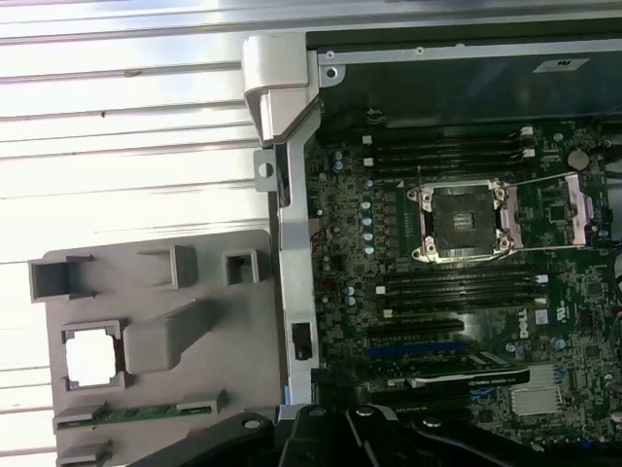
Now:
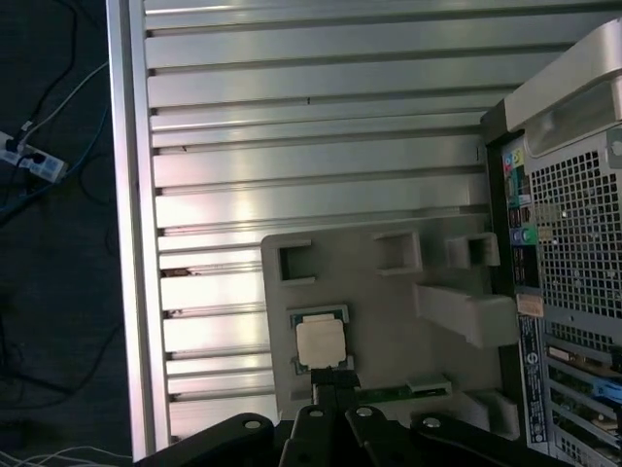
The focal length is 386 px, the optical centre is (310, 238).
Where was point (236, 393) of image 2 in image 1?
[16, 409]
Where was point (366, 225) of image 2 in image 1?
[146, 240]
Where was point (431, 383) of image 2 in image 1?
[198, 401]
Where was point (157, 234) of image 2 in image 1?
out of view
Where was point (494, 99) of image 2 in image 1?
hidden
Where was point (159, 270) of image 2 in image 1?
out of view
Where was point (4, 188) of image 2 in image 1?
out of view
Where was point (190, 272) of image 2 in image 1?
out of view
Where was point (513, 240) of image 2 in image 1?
hidden
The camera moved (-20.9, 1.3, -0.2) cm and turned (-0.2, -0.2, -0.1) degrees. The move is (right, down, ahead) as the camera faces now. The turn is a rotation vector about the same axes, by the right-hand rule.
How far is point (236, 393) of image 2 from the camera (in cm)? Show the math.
In image 1: (16, 409)
Lens distortion: small
Without the rotation = (16, 409) rotated by (0.2, 0.2, 0.1) degrees = (18, 406)
Disparity in x = 18 - 236 = -218 px
Pixels from centre = 18 - 310 = -292 px
Depth = (focal length * move right - pixels from centre * move ahead) / disparity = (386 * (-20.9) - (-292) * (-0.2)) / (-218) = (-8067.4 - 58.4) / (-218) = -8125.8 / (-218) = 37.3 cm
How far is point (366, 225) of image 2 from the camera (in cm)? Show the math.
In image 1: (146, 240)
Lens distortion: small
Without the rotation = (146, 240) rotated by (0.2, 0.2, 0.1) degrees = (148, 238)
Disparity in x = 148 - 366 = -218 px
Pixels from centre = 148 - 310 = -162 px
Depth = (focal length * move right - pixels from centre * move ahead) / disparity = (386 * (-20.9) - (-162) * (-0.2)) / (-218) = (-8067.4 - 32.4) / (-218) = -8099.8 / (-218) = 37.2 cm
